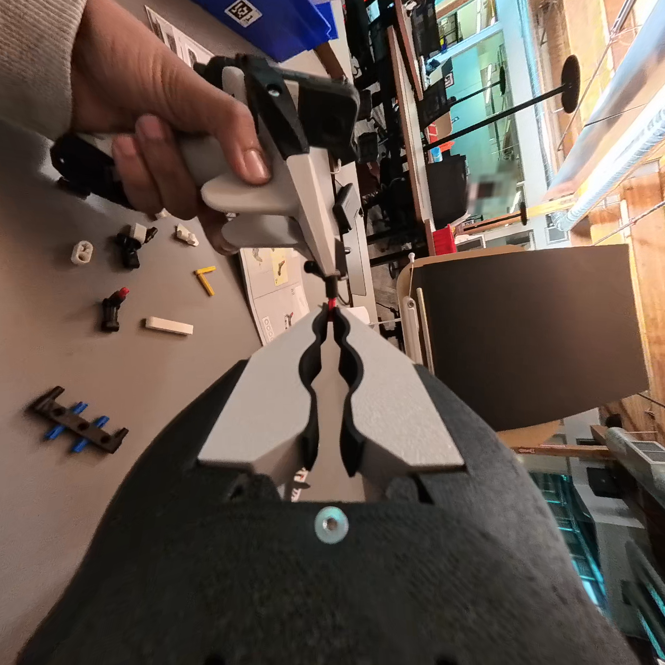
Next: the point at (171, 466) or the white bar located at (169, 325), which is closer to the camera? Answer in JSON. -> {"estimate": "point at (171, 466)"}
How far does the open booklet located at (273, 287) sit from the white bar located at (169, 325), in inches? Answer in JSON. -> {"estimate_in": 6}
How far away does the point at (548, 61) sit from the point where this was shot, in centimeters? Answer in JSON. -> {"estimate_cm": 481}
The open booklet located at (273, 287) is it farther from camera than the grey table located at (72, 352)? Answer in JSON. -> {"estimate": true}
